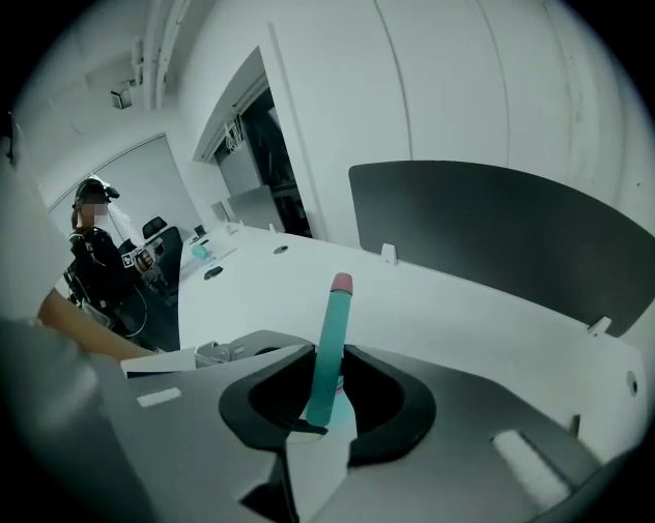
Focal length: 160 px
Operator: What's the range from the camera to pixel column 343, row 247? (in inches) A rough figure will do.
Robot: Depth: 21 inches.
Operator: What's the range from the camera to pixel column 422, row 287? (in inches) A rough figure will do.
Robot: Depth: 13 inches.
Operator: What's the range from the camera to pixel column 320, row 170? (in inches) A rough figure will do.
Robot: Depth: 27 inches.
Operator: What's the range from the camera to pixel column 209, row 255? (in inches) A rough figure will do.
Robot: Depth: 33 inches.
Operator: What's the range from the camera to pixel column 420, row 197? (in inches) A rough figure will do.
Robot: Depth: 11 inches.
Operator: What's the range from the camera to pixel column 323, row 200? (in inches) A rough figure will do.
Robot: Depth: 31 inches.
